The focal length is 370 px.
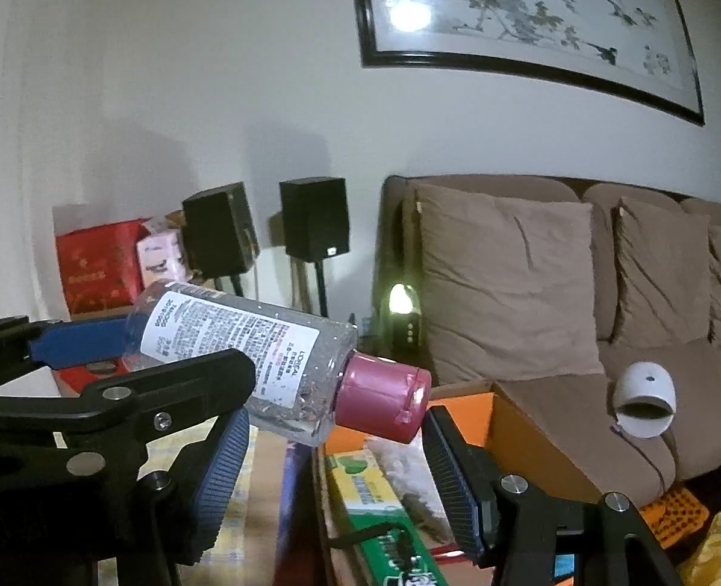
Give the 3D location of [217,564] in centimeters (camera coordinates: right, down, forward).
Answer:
(-13.9, 27.2, 27.7)

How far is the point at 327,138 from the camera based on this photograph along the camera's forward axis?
1128mm

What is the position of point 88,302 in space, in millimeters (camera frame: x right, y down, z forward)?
(-699, 16, 773)

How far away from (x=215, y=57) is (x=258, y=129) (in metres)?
0.318

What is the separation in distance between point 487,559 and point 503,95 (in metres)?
1.360

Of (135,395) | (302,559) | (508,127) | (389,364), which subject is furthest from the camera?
(508,127)

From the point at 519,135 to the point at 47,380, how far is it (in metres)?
1.585

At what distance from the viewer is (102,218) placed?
1028 millimetres

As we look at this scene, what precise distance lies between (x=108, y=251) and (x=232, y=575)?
2.624 ft

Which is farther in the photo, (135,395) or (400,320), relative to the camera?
(400,320)

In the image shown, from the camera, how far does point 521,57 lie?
1046mm

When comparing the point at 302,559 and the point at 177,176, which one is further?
the point at 177,176

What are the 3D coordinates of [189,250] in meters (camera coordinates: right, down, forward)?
(-0.482, -0.126, 0.969)

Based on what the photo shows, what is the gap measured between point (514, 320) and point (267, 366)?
0.889m

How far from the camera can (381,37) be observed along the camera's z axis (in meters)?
1.016

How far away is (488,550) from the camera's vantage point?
6.2cm

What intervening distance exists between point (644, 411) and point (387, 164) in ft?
3.389

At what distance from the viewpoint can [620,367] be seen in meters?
0.889

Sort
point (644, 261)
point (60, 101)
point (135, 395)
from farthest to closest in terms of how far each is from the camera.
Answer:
point (644, 261), point (60, 101), point (135, 395)

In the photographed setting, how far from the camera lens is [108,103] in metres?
0.986

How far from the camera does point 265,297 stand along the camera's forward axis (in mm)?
1273

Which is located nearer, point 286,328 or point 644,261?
point 286,328

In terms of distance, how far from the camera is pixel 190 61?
0.994 metres
